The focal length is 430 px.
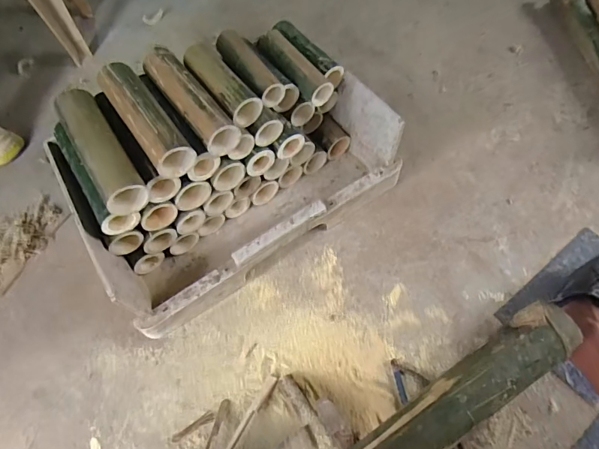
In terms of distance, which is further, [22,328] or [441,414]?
[22,328]

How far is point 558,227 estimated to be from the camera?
0.902 m

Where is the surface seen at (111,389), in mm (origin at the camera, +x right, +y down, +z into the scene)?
(-337, 295, 773)

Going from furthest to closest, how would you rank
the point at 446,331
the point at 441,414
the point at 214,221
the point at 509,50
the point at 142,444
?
1. the point at 509,50
2. the point at 214,221
3. the point at 446,331
4. the point at 142,444
5. the point at 441,414

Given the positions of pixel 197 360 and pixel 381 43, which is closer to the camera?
pixel 197 360

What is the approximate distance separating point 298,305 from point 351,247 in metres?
0.165

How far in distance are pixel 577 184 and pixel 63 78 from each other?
4.337ft

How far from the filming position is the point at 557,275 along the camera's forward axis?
0.847 meters

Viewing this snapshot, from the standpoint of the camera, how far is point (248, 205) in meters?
0.922

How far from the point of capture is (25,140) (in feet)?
3.468

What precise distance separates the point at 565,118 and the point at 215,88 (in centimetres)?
85.2

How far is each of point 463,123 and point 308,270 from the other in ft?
1.810

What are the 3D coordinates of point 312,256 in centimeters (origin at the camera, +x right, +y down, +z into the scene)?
(2.7, 6.5, 87.9)

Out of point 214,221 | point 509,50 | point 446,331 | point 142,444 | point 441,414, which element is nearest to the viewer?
point 441,414

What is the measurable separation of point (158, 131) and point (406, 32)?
0.853 meters

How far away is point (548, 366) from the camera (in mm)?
520

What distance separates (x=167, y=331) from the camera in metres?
0.811

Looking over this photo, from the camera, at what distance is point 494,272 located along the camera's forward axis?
0.857 m

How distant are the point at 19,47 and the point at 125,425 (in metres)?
1.107

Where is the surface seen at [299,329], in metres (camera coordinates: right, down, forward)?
(0.001, 0.195, 0.806)

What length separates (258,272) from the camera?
34.24 inches

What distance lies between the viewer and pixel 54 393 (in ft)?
2.545

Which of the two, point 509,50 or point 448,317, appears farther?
point 509,50
